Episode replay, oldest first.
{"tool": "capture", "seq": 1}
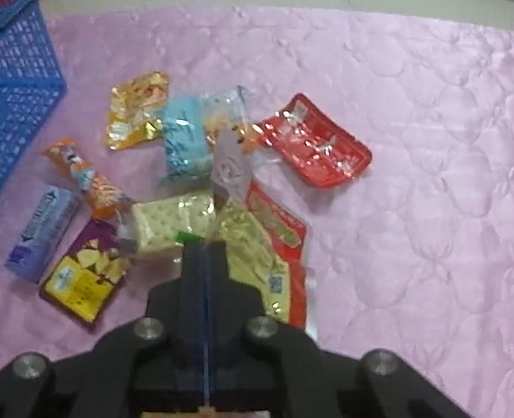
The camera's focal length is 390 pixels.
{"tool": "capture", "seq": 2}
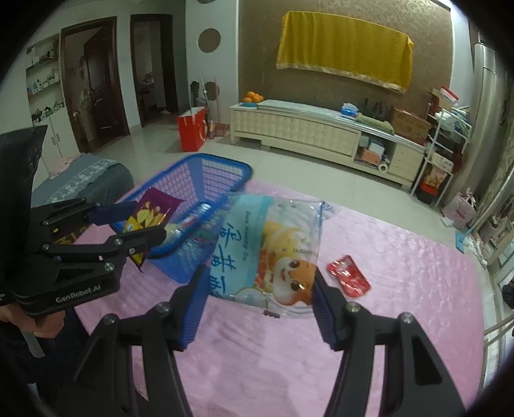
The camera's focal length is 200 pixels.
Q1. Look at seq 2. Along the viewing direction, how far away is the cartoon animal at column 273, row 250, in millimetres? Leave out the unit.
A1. 113

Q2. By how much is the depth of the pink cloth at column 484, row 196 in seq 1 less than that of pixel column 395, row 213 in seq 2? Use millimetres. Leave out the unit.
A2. 897

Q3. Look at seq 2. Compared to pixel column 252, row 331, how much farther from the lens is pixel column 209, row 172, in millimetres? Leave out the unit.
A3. 171

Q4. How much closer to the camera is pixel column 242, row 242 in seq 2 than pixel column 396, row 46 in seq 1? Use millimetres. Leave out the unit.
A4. 244

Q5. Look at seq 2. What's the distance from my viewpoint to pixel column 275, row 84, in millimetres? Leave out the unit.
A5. 1616

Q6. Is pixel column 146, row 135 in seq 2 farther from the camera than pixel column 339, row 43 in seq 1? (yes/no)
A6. Yes.

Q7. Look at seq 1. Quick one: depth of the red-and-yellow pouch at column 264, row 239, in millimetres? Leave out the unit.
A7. 159

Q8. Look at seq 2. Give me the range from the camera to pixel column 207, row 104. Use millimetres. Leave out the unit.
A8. 1885

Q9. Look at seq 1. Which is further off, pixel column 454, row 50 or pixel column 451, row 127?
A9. pixel column 454, row 50

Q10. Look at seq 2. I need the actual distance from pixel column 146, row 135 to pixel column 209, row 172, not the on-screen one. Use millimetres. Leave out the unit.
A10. 2512

